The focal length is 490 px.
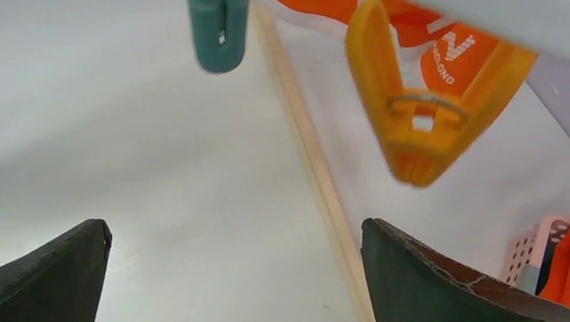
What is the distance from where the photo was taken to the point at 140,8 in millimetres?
635

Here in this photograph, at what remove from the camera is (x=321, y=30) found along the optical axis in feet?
1.622

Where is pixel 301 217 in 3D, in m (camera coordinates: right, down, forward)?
(0.018, 0.066, 0.569)

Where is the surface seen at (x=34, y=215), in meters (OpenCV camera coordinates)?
(-0.285, 0.062, 0.524)

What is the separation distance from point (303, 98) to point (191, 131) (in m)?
0.149

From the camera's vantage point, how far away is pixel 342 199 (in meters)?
0.586

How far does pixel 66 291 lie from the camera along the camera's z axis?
0.108m

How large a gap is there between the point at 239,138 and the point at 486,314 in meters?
0.523

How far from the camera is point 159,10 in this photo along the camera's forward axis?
637 millimetres

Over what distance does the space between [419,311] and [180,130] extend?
0.508m

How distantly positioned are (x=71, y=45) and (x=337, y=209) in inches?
15.50

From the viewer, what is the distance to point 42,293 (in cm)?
9.4

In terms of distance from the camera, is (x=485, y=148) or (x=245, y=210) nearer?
(x=245, y=210)

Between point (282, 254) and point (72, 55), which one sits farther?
point (72, 55)

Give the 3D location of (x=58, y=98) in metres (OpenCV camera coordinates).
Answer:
(-0.279, -0.078, 0.576)

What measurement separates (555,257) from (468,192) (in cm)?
12.6

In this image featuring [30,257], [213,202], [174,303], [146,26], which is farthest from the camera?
[146,26]

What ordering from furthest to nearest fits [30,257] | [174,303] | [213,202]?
[213,202] > [174,303] > [30,257]

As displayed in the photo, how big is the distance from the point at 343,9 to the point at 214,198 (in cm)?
25.0

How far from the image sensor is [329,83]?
0.637 m

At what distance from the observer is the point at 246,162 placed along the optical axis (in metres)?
0.583

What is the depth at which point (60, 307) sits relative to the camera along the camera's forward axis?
104mm
